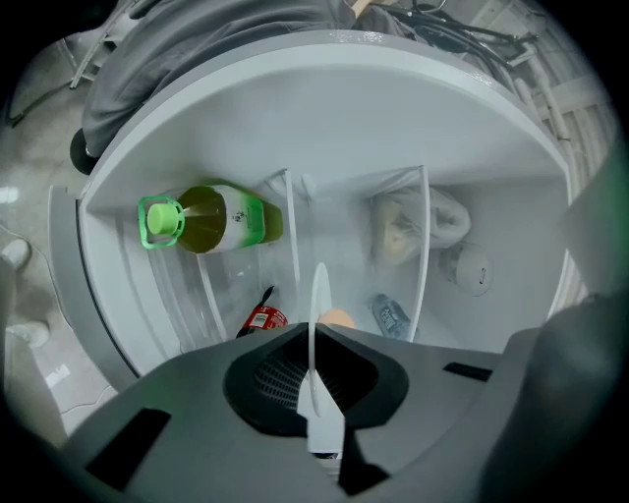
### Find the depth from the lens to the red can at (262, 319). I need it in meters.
0.317

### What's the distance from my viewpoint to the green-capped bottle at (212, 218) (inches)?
5.7

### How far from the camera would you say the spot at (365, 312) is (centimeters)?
48.5

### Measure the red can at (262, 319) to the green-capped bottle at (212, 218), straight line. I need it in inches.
10.3

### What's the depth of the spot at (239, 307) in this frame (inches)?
17.7

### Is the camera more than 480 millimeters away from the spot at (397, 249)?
no

